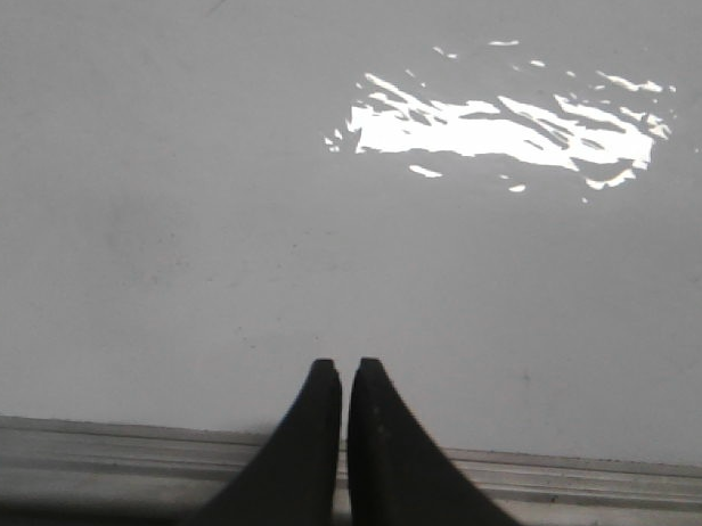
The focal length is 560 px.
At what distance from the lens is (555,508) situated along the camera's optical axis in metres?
0.15

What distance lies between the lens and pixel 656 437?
0.507ft

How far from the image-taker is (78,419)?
14.4cm

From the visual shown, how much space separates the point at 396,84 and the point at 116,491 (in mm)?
131

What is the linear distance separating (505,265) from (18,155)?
13.7cm

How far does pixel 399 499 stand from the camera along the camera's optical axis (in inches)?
2.72

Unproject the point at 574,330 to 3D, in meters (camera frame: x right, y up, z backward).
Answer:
(0.062, -0.019, -0.157)

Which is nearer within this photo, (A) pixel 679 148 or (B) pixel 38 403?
(B) pixel 38 403

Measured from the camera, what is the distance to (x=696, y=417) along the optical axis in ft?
0.51

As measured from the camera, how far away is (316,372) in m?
0.11

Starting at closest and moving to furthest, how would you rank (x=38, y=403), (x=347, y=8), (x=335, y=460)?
(x=335, y=460)
(x=38, y=403)
(x=347, y=8)

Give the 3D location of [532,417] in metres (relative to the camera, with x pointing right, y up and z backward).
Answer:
(0.048, -0.041, -0.153)

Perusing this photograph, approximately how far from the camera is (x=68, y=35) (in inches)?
6.25

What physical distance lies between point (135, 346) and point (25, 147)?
0.206 ft

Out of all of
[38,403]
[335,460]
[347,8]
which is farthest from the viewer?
[347,8]

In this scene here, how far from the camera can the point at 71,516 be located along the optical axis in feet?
0.44

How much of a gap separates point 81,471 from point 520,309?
0.12m

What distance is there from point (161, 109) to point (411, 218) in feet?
0.25

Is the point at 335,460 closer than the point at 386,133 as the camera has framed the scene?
Yes

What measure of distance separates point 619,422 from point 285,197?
0.358 ft

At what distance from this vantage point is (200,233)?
154mm

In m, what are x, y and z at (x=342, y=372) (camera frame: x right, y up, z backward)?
(-0.002, -0.020, -0.105)
